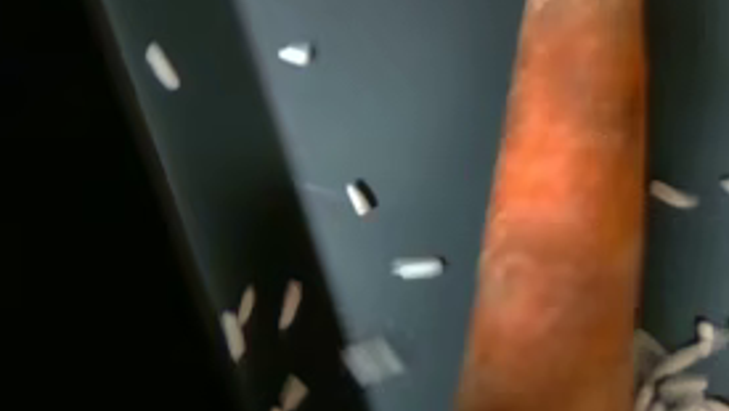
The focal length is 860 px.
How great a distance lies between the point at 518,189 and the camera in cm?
9.9

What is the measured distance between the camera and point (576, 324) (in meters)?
0.095

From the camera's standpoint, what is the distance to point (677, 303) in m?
0.109

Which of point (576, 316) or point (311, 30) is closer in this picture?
point (576, 316)

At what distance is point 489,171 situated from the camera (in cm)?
11.4

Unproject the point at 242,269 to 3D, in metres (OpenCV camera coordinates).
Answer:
(-0.017, 0.009, 0.126)

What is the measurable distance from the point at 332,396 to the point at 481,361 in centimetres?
3.3

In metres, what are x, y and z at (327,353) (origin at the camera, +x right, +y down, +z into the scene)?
(-0.005, 0.021, 0.125)

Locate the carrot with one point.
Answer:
(547, 303)

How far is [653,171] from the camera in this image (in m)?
0.108

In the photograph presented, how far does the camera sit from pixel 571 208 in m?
0.094

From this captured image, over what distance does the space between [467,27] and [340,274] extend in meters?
0.038

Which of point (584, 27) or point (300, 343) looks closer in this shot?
point (584, 27)

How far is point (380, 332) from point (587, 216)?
40 mm

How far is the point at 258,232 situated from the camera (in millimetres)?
124

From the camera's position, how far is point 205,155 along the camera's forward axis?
0.124m
